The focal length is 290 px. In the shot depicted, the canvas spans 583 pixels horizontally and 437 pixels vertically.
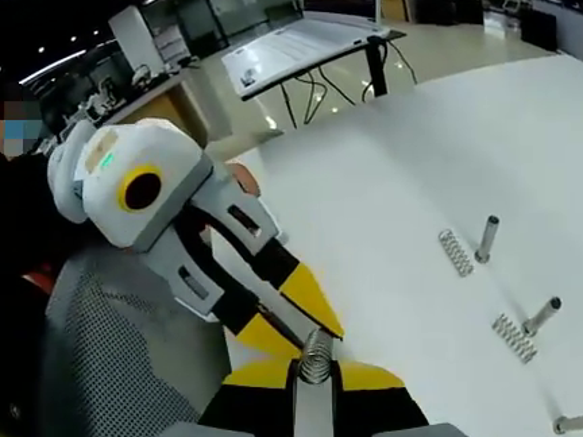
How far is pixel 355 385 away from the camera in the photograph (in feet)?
0.266

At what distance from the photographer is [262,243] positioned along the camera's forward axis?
162 millimetres

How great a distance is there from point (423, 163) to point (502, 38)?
447.5 centimetres

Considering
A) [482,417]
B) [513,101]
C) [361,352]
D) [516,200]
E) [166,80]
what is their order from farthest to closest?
[166,80], [513,101], [516,200], [361,352], [482,417]

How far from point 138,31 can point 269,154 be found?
5.884 metres

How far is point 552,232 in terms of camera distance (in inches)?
8.57

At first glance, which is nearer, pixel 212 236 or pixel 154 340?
pixel 154 340

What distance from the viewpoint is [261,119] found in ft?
7.924

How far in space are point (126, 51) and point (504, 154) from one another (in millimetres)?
6235

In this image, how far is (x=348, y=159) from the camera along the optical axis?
40.6 cm

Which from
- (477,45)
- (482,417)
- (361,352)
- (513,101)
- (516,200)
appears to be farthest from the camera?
(477,45)

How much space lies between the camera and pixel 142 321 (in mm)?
238

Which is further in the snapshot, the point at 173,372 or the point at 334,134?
the point at 334,134

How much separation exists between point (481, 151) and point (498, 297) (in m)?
0.223

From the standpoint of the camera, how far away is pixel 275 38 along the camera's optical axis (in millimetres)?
539

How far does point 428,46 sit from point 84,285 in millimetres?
3853

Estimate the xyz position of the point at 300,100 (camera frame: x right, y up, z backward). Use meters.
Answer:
(0.067, 1.036, -2.359)

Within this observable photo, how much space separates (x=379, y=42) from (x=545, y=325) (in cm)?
42.6

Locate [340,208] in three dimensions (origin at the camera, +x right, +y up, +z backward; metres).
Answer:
(0.060, 0.013, -0.346)

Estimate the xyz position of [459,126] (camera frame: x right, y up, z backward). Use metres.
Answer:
(0.263, 0.152, -0.382)

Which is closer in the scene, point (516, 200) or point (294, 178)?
point (516, 200)

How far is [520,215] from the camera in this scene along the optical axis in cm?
24.8

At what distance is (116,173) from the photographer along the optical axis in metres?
0.116
